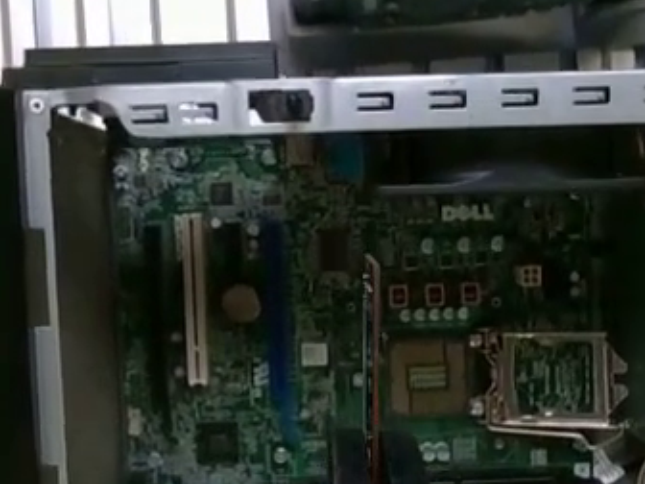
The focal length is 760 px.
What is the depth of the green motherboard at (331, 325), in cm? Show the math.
Actual size: about 24.4 cm
Edge pixels: (122, 334), (598, 314)
Apparent size = sqrt((598 - 122)^2 + (334 - 314)^2) = 476 px
Depth = focal length * actual size / apparent size = 760 * 24.4 / 476 = 39.0 cm
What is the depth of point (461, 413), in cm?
39.4
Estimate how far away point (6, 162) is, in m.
0.231
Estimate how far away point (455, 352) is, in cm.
39.0
